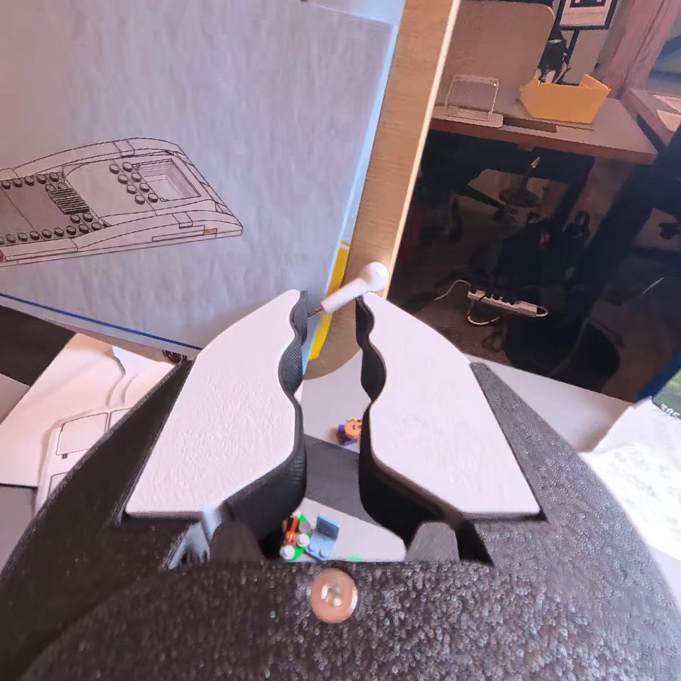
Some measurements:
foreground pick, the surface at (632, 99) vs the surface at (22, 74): the surface at (22, 74)
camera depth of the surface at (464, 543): 2.6 inches
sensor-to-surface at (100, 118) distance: 5.2 inches
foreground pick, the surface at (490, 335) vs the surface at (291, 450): the surface at (291, 450)
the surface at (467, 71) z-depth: 48.3 inches
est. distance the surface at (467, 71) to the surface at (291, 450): 59.8 inches
